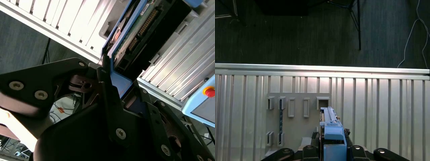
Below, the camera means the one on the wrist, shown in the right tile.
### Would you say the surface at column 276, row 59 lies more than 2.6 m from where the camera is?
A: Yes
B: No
B

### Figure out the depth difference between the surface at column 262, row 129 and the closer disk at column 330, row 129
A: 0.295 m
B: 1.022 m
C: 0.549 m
A

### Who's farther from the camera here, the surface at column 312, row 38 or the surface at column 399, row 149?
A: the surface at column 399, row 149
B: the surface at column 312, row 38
B

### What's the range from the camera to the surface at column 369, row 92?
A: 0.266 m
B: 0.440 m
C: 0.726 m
B

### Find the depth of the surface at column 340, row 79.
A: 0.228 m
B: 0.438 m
B

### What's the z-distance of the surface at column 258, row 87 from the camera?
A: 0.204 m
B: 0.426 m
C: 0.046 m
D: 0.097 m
B

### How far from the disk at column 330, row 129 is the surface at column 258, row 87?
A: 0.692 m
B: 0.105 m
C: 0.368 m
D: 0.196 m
C

